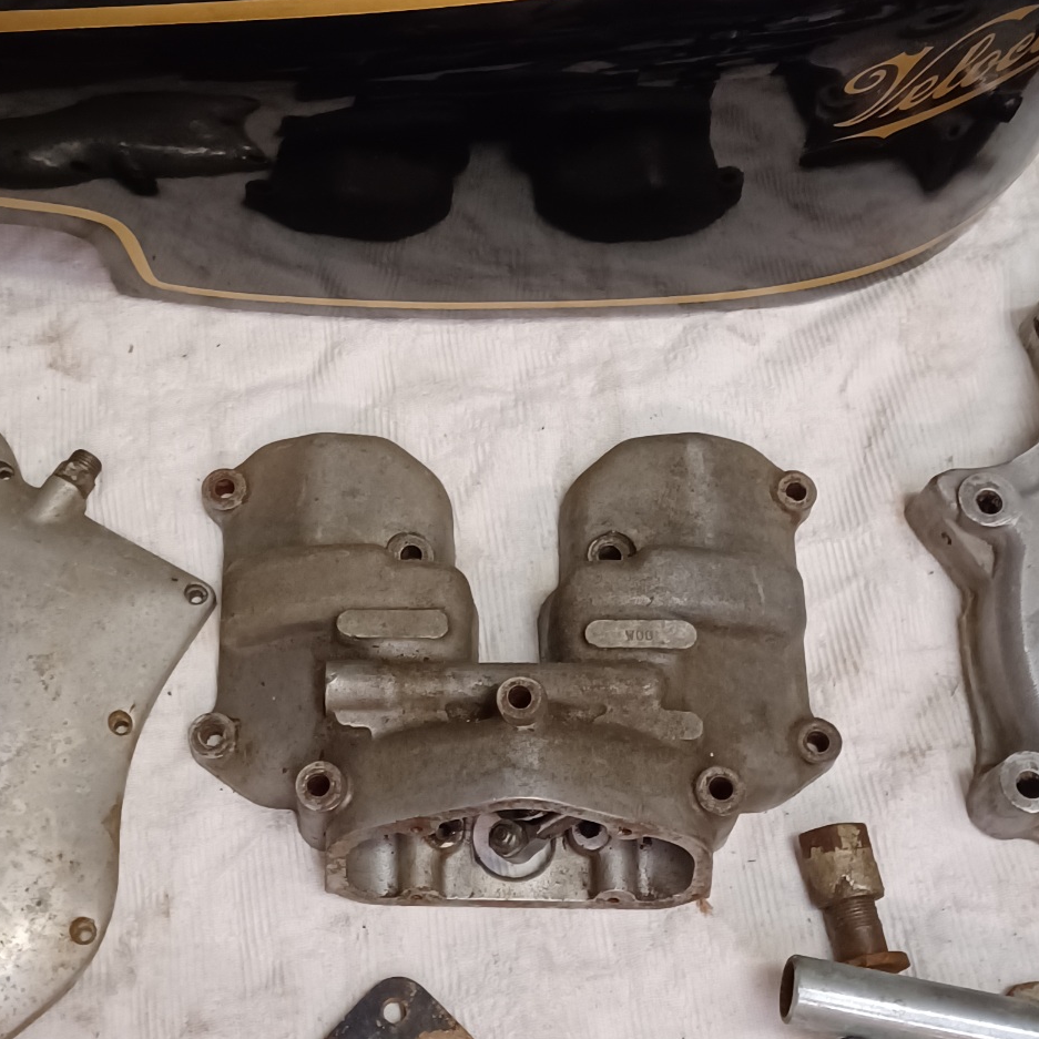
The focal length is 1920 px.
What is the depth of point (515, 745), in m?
0.68
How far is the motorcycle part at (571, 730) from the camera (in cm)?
71.7
